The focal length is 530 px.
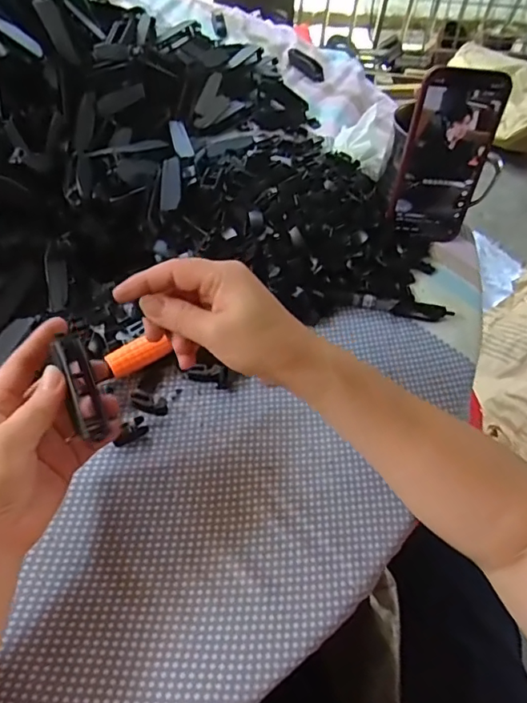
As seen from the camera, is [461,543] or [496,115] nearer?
[461,543]

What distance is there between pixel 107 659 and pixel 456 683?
0.384 meters

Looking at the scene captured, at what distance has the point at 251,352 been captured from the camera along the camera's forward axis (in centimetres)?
31.5

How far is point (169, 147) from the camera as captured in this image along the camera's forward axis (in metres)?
0.570

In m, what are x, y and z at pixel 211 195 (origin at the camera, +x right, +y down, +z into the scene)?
(-0.049, -0.145, 0.489)

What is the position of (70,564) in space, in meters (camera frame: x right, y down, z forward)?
(-0.123, 0.135, 0.333)

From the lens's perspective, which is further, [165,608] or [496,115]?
[496,115]

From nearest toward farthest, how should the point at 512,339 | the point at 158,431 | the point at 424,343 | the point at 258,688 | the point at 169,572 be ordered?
the point at 258,688 < the point at 169,572 < the point at 158,431 < the point at 424,343 < the point at 512,339

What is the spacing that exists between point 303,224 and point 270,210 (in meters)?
0.034

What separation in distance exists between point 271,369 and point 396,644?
1.324 feet

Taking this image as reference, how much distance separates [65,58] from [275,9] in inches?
85.42

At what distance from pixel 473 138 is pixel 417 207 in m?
0.079

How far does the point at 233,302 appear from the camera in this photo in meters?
0.312

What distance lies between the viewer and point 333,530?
35.8 centimetres

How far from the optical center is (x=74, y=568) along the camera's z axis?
0.332 meters

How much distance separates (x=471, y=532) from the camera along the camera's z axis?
339 mm

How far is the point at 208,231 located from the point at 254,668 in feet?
1.122

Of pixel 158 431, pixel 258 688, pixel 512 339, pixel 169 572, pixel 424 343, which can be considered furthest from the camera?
pixel 512 339

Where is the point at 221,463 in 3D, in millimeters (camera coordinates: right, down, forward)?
(-30, 80, 378)

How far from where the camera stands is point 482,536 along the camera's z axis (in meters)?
0.334

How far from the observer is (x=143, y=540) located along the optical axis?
34.5cm

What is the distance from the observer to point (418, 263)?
531 millimetres

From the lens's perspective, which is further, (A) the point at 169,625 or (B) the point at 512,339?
(B) the point at 512,339
